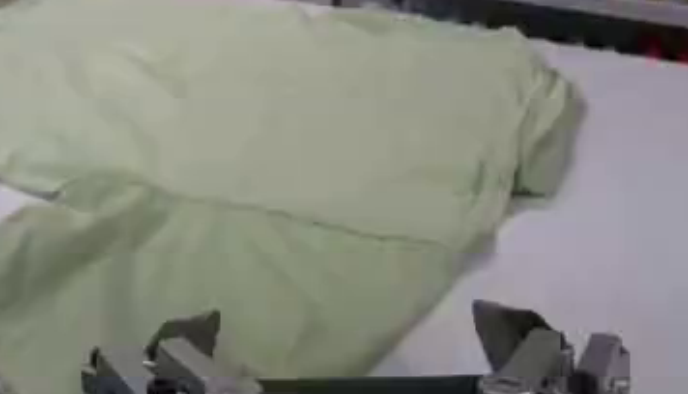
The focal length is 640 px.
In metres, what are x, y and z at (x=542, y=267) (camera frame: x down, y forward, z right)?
(0.033, 0.299, 0.092)

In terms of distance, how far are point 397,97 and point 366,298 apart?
24.9 centimetres

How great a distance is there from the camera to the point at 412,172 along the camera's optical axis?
36.9 cm

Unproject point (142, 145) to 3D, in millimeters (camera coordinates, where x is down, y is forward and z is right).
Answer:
(-30, 377, -120)

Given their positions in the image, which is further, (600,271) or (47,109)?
(47,109)

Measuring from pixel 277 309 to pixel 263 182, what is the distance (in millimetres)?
108

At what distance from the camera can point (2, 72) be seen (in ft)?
1.536

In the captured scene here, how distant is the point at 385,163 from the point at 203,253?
5.37 inches

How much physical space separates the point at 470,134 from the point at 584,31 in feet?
4.142

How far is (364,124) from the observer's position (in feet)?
1.418

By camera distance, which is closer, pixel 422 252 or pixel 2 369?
pixel 2 369

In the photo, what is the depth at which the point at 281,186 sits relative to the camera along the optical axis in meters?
0.344

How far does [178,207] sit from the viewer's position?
314mm

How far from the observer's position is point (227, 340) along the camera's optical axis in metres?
0.240

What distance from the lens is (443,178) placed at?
36.6 centimetres

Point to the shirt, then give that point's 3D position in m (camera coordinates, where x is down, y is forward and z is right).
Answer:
(230, 111), at (-0.059, 0.436, -0.077)

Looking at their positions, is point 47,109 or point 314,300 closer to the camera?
point 314,300

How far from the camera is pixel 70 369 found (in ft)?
0.713
